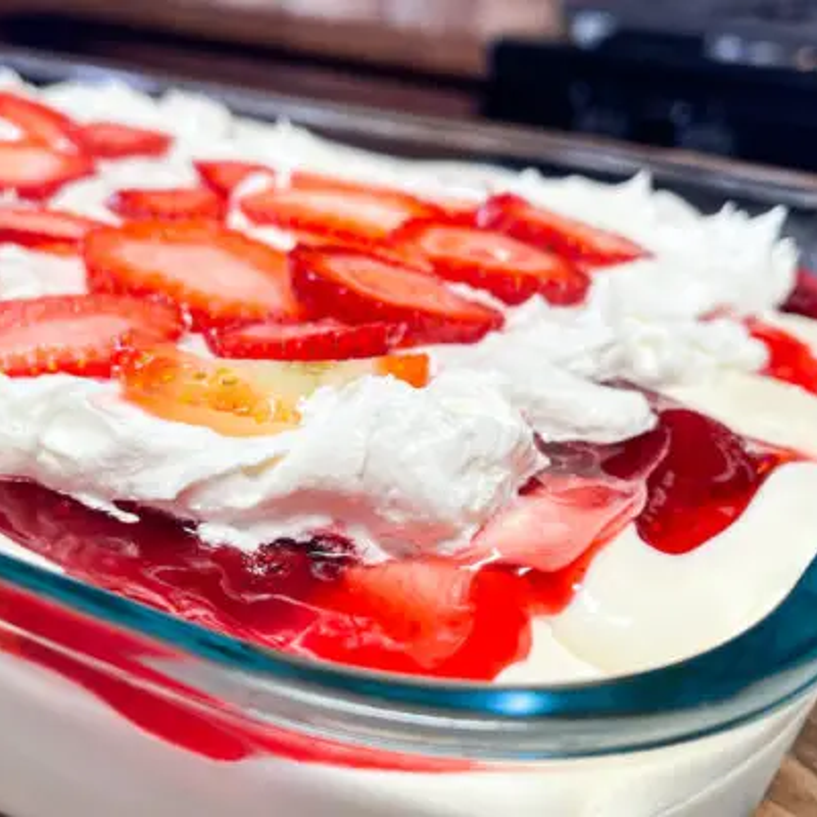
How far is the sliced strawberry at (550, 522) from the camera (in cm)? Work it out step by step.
Endpoints: (455, 558), (645, 488)
Real size: about 2.7 cm
Size in the image = sqrt((645 - 455)^2 + (558 - 488)^2) = 202 px
Focal length: about 1670 px
Distance = focal length * real size / size in the image = 1670 * 2.7 / 202 = 22.3 cm
